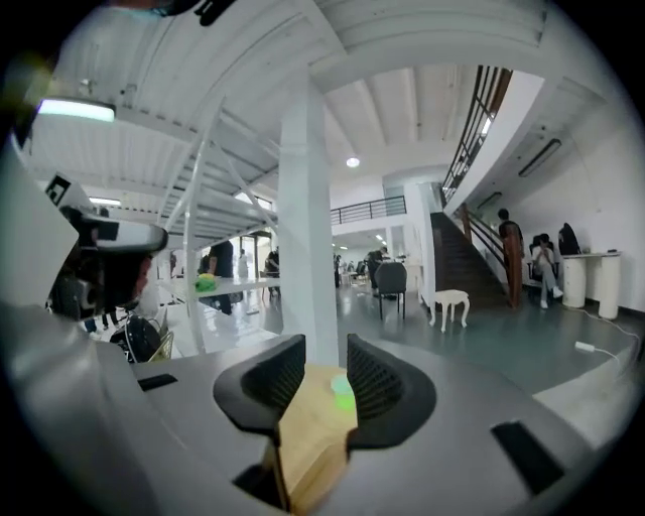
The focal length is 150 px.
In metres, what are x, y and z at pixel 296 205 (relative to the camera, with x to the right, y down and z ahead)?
(-0.146, -0.283, 0.765)

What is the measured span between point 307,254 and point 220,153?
2.125ft

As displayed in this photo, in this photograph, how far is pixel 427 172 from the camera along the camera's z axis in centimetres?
514.1

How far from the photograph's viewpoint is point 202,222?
892mm

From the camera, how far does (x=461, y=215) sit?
11.670ft

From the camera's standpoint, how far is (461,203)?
3.300 metres

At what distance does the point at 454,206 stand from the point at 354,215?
3.882 metres

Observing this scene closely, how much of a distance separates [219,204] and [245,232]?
1.950 feet

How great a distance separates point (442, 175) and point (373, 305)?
20.061ft

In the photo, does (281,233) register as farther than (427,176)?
No

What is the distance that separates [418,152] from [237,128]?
706.0 cm

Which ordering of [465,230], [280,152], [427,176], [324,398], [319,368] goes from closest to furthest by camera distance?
[324,398] → [319,368] → [280,152] → [465,230] → [427,176]

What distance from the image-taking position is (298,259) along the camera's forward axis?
75.9cm

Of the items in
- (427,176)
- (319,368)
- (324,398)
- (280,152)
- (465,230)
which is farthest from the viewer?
(427,176)

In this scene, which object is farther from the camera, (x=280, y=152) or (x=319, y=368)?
(x=280, y=152)

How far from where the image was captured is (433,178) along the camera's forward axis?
5104mm

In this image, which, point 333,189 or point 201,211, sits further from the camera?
point 333,189

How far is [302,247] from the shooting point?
748 mm

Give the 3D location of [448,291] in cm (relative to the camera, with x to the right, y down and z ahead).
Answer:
(148.7, 39.0, 151.0)

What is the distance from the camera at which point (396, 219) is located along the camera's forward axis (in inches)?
226.95

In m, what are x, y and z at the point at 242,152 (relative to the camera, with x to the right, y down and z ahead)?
(-0.546, -0.708, 0.819)

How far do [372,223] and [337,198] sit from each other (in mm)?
2036

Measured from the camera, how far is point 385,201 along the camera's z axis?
599.8 centimetres
